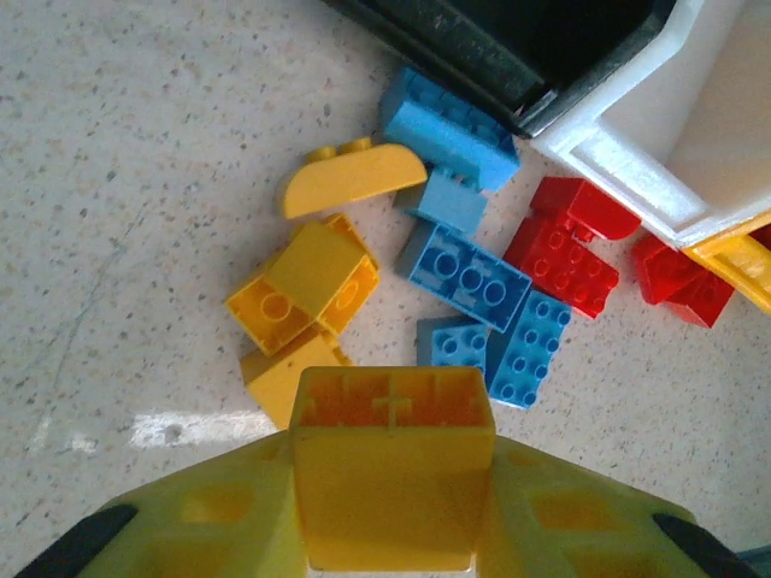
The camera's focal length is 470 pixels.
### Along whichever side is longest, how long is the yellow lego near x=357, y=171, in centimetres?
5.7 centimetres

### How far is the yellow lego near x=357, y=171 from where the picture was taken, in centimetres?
19.1 centimetres

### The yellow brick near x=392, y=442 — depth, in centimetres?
7.6 centimetres

